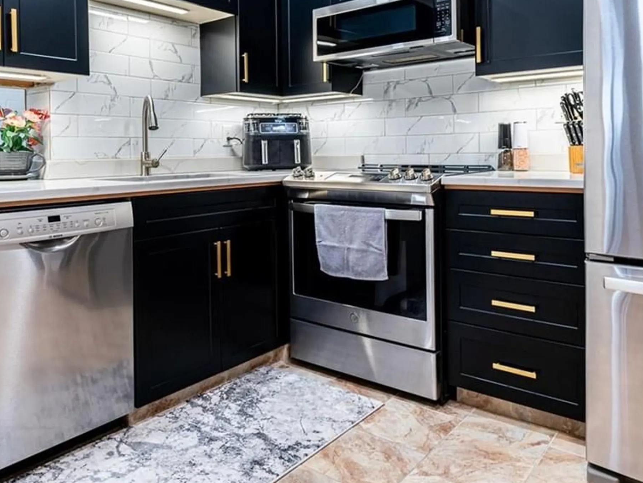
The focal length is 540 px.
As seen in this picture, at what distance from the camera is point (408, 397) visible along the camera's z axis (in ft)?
8.62

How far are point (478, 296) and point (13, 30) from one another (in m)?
2.22

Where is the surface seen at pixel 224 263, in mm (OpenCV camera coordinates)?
(-468, 85, 2603)

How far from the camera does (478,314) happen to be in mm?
2418

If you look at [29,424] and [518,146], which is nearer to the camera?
[29,424]

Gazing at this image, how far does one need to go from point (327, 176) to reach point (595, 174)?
1337mm

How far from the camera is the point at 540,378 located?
2293 millimetres

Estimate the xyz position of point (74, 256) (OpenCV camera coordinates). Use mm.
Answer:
(-903, 42, 1971)

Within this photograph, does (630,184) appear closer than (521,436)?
Yes

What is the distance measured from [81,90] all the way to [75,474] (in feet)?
5.64

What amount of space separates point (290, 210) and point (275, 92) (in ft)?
2.93

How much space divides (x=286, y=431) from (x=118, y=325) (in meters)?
0.79

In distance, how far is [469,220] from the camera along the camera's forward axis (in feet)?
7.74

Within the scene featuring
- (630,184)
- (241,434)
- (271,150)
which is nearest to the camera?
(630,184)

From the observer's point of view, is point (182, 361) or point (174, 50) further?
point (174, 50)

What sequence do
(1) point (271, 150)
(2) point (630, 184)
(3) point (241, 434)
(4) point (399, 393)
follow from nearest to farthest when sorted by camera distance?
1. (2) point (630, 184)
2. (3) point (241, 434)
3. (4) point (399, 393)
4. (1) point (271, 150)

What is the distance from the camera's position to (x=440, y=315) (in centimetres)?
250

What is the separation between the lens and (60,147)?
2583 millimetres

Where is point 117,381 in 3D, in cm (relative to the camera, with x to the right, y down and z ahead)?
(-81, 53, 221)

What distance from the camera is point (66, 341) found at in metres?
2.00

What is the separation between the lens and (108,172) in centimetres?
281

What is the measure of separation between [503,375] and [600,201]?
91cm

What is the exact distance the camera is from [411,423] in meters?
2.40
